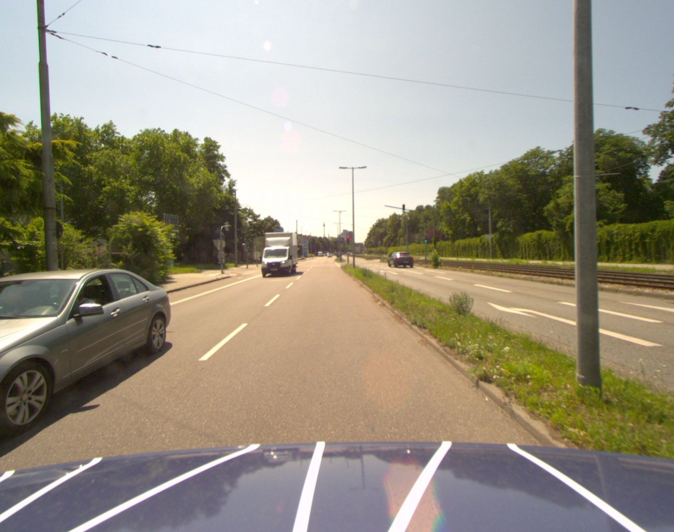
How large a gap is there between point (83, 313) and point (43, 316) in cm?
76

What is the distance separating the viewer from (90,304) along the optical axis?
504 centimetres

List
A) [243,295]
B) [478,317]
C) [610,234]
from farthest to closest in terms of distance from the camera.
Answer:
[610,234], [243,295], [478,317]

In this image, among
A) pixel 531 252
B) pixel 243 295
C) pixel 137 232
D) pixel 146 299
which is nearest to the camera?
pixel 146 299

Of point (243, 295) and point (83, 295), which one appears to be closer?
point (83, 295)

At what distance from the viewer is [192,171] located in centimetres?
5660

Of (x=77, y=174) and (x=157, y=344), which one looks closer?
(x=157, y=344)

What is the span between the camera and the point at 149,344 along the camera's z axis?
5739 millimetres

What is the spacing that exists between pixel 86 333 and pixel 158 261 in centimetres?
1766

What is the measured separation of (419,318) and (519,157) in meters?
50.9

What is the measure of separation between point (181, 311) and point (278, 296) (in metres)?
4.02

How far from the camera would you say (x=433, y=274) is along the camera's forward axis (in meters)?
24.4

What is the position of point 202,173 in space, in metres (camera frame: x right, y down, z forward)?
(-20.48, -13.96, 54.98)

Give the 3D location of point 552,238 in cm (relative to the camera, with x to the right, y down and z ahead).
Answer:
(2097, -276, 3753)

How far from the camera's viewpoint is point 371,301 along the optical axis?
12010 millimetres

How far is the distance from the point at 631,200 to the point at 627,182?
1921 millimetres

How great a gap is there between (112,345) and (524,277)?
20.7 metres

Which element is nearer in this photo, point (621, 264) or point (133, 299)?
point (133, 299)

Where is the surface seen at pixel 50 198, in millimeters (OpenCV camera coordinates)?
(-9274, -2162, 11539)

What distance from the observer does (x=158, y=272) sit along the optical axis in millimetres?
20747

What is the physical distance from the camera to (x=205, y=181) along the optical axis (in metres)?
49.9

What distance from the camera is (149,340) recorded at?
228 inches

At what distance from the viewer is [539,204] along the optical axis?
48.2 metres
